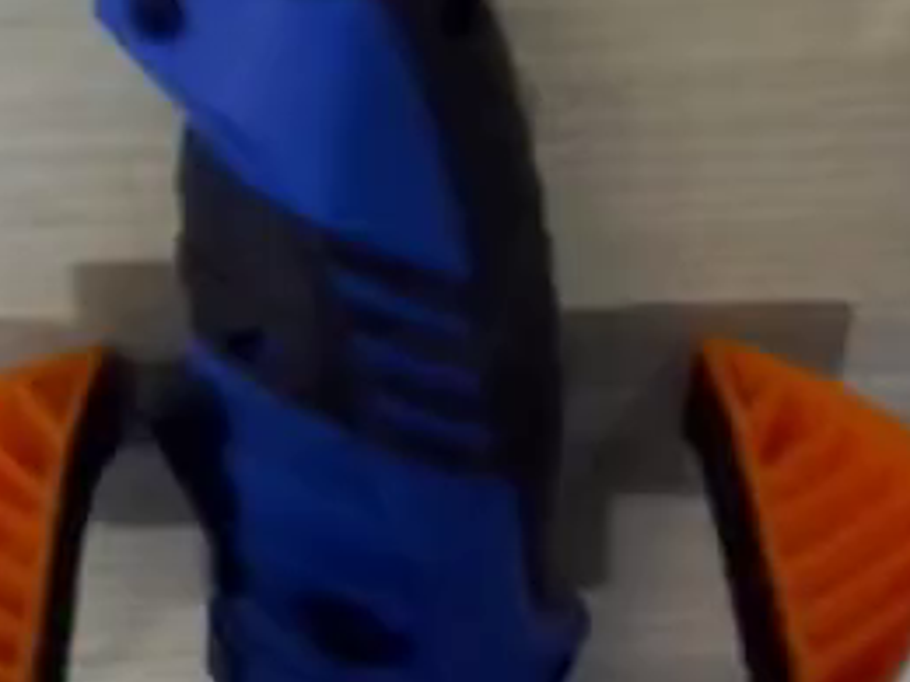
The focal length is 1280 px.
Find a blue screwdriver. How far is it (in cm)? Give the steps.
Pixel: (369, 264)
Endpoints: (175, 474), (560, 423)
Apparent size = √((560 − 175)² + (474 − 423)²) = 388 px
Real size ≈ 5.8 cm
Depth = focal length × real size ÷ apparent size = 1280 × 5.8 ÷ 388 = 19.1 cm
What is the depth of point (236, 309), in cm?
18.1
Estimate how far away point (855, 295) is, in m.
0.186
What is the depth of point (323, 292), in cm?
17.7
